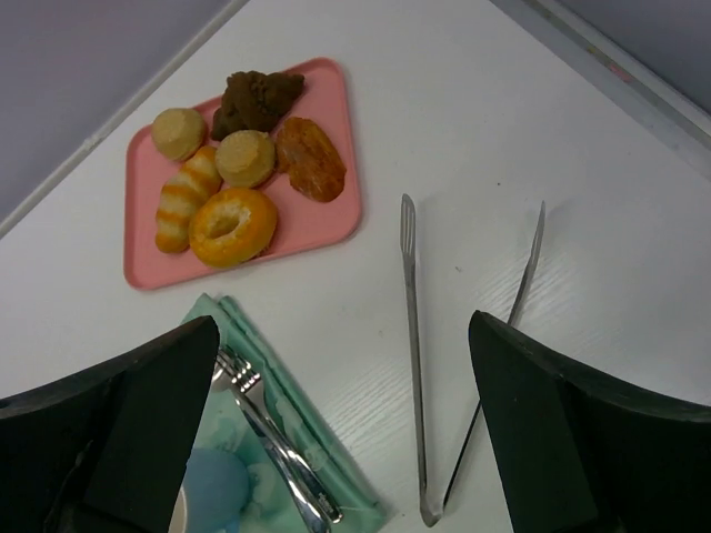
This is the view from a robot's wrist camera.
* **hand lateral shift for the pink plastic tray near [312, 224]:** 3.9 centimetres to the left.
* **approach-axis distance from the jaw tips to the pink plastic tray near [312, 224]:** 24.4 centimetres.
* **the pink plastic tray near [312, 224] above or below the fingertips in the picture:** Above.
